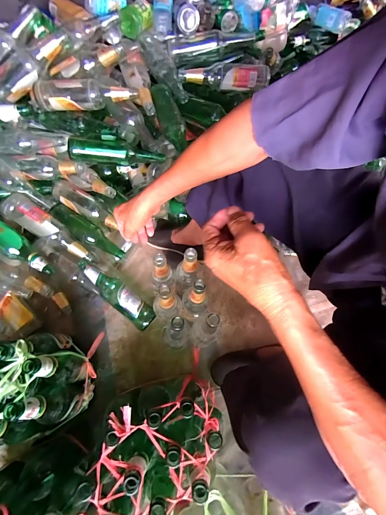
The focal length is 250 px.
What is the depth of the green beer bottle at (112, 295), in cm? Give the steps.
Opposite edges: (79, 262), (150, 323)
True size ≈ 26.6 cm
Apparent size = √((150 − 79)² + (323 − 262)²) = 94 px
Depth = focal length × true size / apparent size = 250 × 26.6 / 94 = 70.7 cm
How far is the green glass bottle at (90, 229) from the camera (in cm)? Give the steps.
Opposite edges: (53, 205), (121, 259)
True size ≈ 25.6 cm
Apparent size = √((121 − 53)² + (259 − 205)²) = 87 px
Depth = focal length × true size / apparent size = 250 × 25.6 / 87 = 73.6 cm
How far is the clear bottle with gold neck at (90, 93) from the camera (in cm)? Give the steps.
Opposite edges: (30, 95), (138, 95)
True size ≈ 29.1 cm
Apparent size = 138 − 30 = 108 px
Depth = focal length × true size / apparent size = 250 × 29.1 / 108 = 67.4 cm
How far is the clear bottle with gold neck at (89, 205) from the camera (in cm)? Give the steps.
Opposite edges: (52, 189), (117, 227)
True size ≈ 23.3 cm
Apparent size = √((117 − 52)² + (227 − 189)²) = 75 px
Depth = focal length × true size / apparent size = 250 × 23.3 / 75 = 77.7 cm
